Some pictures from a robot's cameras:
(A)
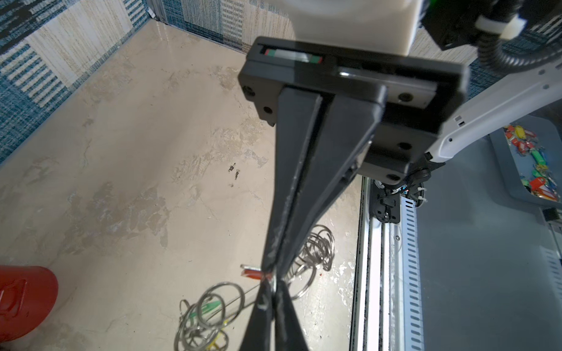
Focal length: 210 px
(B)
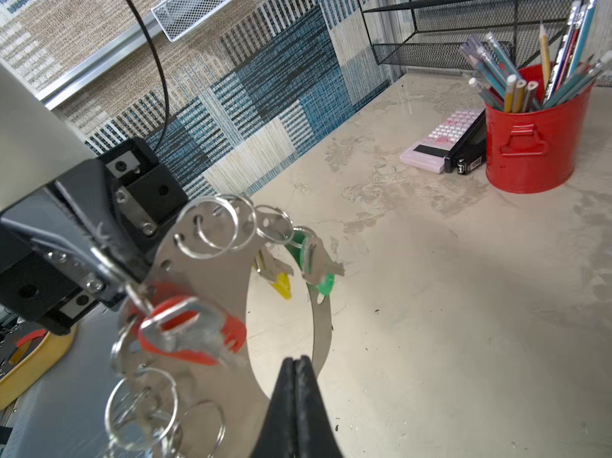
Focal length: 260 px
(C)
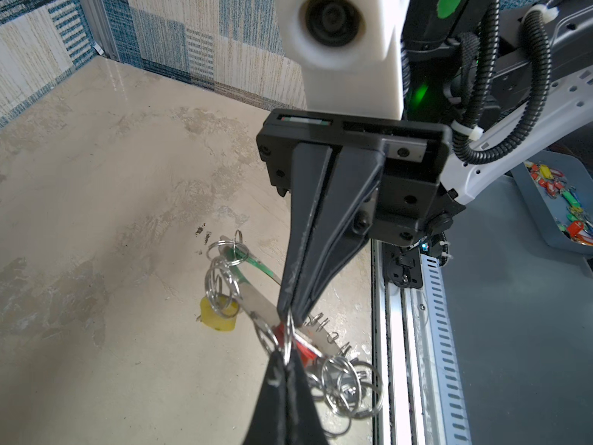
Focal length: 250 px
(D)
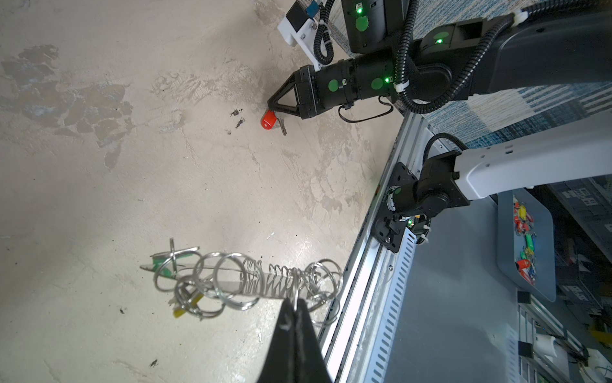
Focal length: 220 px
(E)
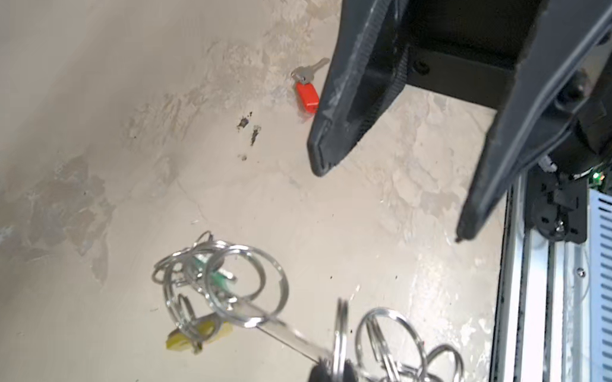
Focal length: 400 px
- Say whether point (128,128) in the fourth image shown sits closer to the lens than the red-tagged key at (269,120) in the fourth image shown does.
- Yep.
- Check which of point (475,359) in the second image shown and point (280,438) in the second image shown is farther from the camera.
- Farther: point (475,359) in the second image shown
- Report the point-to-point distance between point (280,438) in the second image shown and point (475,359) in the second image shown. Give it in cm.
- Around 28.6 cm, point to point.
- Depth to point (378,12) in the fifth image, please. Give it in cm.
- It's roughly 11.4 cm from the lens.
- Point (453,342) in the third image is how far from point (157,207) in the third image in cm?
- Approximately 54.0 cm.
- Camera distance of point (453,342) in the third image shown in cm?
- Its depth is about 43.9 cm.
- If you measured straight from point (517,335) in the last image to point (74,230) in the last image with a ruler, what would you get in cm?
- Somewhere around 44.0 cm.
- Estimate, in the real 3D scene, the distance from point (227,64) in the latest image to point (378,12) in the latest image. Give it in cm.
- About 37.3 cm apart.
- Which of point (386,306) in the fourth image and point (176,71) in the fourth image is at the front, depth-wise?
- Point (176,71) in the fourth image, it seems.
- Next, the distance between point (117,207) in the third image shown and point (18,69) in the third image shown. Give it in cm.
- Just about 35.0 cm.
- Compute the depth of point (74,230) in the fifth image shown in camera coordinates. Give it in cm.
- The camera is 38.3 cm from point (74,230) in the fifth image shown.
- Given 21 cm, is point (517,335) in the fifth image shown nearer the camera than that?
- Nope.
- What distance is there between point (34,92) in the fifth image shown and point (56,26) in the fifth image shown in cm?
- About 8.1 cm apart.
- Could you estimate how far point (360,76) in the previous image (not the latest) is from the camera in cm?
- Roughly 29.7 cm.
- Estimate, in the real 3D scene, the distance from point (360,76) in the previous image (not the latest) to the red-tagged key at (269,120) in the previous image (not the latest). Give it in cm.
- It comes to 16.7 cm.
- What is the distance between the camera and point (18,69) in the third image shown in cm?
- 45.3 cm, roughly.
